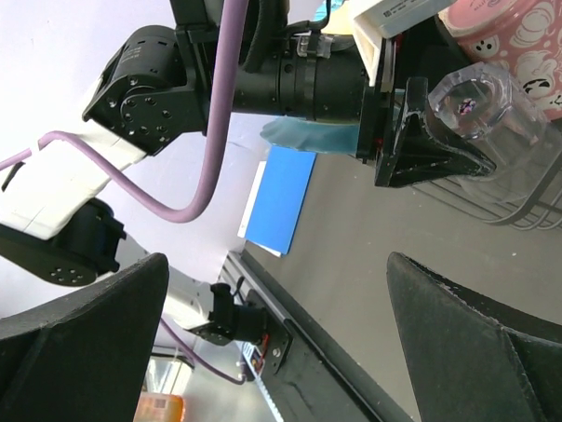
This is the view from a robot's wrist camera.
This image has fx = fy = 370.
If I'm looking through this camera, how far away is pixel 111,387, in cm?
10.0 cm.
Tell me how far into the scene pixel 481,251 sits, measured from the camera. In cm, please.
35.6 cm.
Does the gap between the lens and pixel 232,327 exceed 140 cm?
No.
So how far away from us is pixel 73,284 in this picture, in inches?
16.7 in.
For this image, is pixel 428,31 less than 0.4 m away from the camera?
Yes.
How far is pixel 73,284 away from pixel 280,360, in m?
0.331 m.
